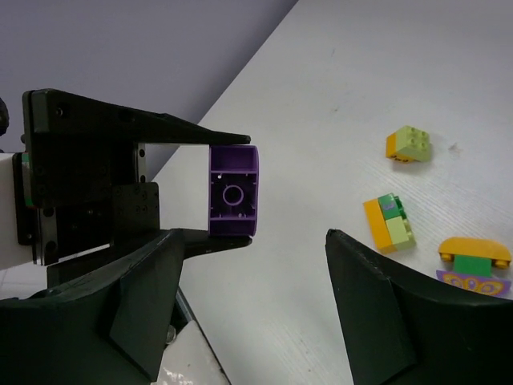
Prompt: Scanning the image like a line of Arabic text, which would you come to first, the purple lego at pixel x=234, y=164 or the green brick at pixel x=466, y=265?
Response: the green brick

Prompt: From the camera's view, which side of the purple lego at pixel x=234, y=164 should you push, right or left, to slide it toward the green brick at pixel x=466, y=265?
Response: left

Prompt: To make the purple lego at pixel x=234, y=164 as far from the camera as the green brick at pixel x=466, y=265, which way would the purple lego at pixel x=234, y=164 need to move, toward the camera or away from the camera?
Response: away from the camera

